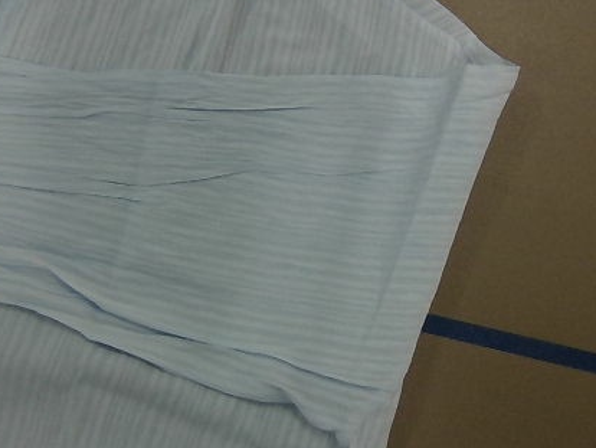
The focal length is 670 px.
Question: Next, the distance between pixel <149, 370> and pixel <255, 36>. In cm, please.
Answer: The direct distance between pixel <149, 370> and pixel <255, 36> works out to 17.9cm.

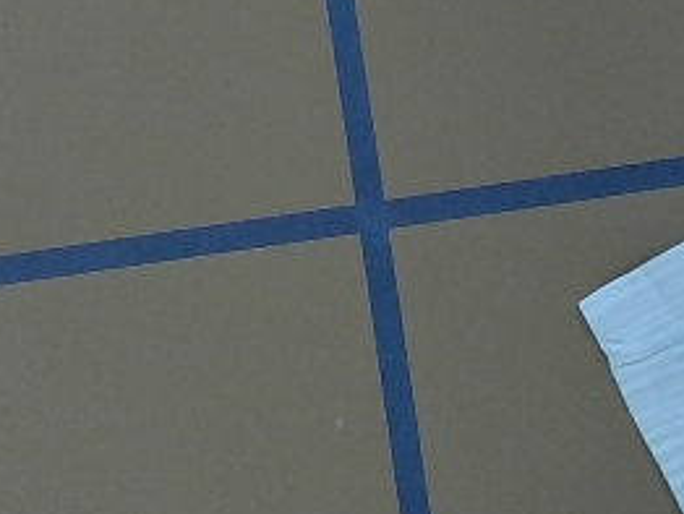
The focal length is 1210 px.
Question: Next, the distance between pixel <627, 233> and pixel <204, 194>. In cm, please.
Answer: The direct distance between pixel <627, 233> and pixel <204, 194> works out to 14.3cm.

